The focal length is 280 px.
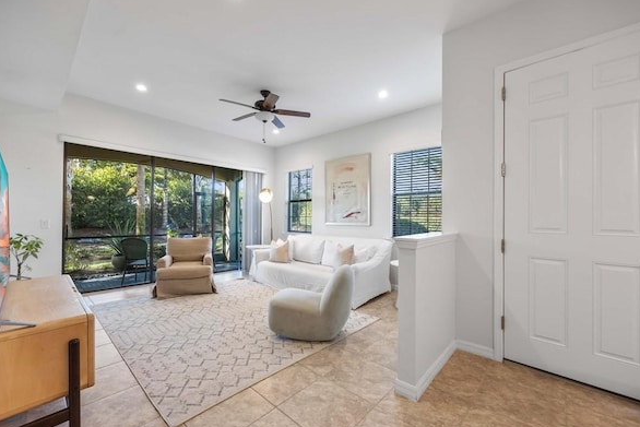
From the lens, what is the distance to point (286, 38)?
8.65 ft

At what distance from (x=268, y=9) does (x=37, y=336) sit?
2613mm

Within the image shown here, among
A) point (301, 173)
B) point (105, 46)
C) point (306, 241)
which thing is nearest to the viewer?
point (105, 46)

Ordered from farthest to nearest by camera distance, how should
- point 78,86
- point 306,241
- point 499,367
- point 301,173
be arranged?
point 301,173, point 306,241, point 78,86, point 499,367

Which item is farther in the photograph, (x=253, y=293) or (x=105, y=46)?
(x=253, y=293)

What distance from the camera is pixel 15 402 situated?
1.19 meters

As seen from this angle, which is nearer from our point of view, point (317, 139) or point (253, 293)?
point (253, 293)

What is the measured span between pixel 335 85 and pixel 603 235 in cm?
300

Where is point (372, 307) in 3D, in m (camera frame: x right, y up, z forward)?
(0.69, -1.24, 3.61)

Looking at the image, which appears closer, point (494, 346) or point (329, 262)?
point (494, 346)

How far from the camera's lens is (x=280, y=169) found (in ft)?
21.1

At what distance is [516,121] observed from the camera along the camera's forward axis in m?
2.23

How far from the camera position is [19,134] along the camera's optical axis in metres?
3.45

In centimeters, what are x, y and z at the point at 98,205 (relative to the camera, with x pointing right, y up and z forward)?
(-349, 12, 424)

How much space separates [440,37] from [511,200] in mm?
1639

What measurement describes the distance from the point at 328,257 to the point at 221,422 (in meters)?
3.16

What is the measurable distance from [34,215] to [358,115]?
4833 millimetres

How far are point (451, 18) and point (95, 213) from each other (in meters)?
5.24

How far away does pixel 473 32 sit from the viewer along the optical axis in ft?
8.04

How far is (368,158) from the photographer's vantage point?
4.86 metres

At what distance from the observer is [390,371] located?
2.08 meters

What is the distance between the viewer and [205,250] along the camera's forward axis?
14.9ft

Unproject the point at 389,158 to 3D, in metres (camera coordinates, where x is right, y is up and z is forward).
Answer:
(1.15, 0.90, 4.63)
